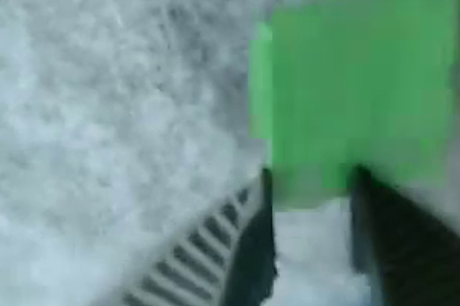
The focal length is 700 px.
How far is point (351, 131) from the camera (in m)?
0.114
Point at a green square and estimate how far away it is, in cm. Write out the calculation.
Pixel: (351, 69)
Edge pixels: (252, 115), (453, 71)
Size in pixels = √((453 − 252)² + (115 − 71)²) = 206 px
Physical size ≈ 3.4 cm
Depth = focal length × physical size / size in pixels = 700 × 3.4 / 206 = 11.6 cm
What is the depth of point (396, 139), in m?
0.118
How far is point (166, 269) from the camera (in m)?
0.095
